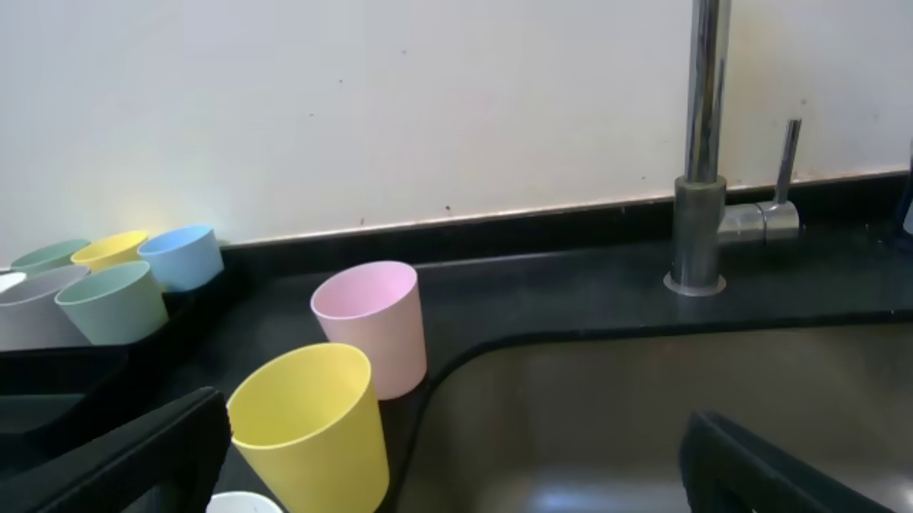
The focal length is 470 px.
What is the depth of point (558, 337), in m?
0.379
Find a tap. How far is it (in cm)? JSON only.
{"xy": [701, 157], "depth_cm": 35.4}
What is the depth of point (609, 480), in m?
0.402
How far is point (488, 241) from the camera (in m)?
0.502
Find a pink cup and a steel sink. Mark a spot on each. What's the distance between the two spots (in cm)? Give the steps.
Pink cup: at (370, 327), depth ≈ 30.5 cm
Steel sink: at (656, 413), depth ≈ 38.8 cm
Difference across the image ≈ 23.9 cm
Depth difference = 38.8 − 30.5 = 8.3 cm
Distance = √(difference across the image² + depth difference²) = √(23.9² + 8.3²) = 25.3 cm
